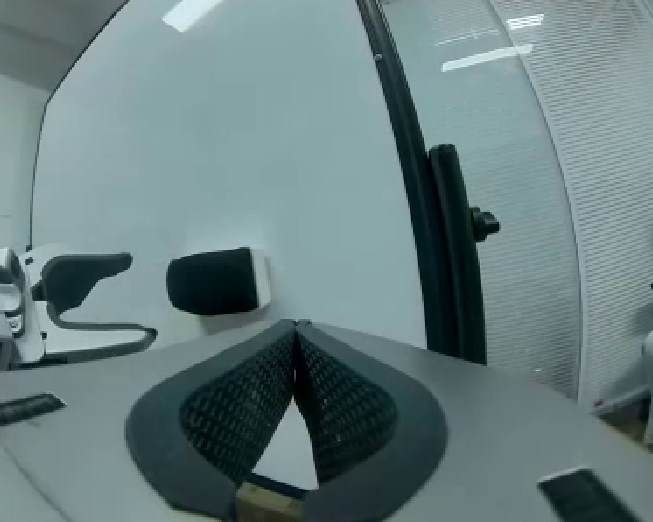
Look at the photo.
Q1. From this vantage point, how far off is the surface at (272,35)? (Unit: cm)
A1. 20.3 cm

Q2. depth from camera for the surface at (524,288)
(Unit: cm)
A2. 104.3 cm

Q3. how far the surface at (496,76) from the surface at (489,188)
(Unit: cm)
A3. 53.8 cm

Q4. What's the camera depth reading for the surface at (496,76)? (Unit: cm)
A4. 92.7 cm

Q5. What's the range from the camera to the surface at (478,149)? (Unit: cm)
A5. 101.4 cm

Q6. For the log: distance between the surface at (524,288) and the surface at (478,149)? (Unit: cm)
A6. 62.4 cm

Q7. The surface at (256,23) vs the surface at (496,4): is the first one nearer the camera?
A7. yes

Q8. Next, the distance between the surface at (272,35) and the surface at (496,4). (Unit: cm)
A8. 154.4 cm

